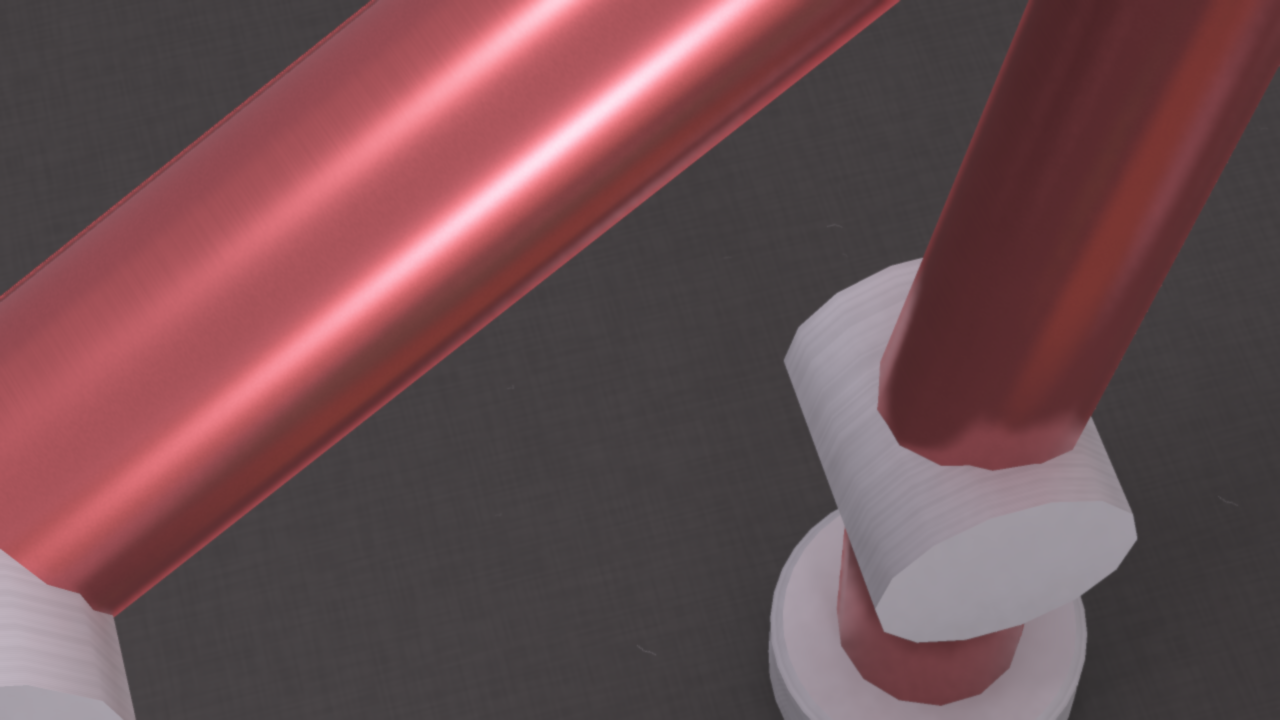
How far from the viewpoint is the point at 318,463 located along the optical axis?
3.400 feet

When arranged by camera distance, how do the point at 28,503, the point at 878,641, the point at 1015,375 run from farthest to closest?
the point at 878,641, the point at 1015,375, the point at 28,503

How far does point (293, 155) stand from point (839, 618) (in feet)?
1.530

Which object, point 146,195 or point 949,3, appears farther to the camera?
point 949,3

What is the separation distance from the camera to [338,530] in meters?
1.022

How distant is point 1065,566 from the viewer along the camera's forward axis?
847 mm

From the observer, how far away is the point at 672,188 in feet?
3.590

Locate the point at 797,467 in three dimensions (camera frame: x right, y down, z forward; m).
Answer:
(0.056, 0.038, 1.032)

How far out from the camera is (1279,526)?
1.017m

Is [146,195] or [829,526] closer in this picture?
[146,195]

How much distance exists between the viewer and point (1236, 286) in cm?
106.8

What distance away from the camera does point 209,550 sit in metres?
1.019

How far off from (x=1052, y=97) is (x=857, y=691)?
31.0 cm

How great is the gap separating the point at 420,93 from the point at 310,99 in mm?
22

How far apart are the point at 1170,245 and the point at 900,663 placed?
0.235 meters

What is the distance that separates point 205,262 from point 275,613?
496 millimetres

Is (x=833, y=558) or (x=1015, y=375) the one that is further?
(x=833, y=558)

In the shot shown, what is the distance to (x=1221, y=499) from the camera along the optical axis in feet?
3.357

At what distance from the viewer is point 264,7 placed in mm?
1141

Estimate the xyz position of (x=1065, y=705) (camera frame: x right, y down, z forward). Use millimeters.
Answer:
(140, 113, 950)

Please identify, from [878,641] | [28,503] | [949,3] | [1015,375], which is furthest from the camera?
[949,3]

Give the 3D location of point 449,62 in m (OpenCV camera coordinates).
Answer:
(-0.034, -0.053, 0.521)

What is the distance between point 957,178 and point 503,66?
26.5cm
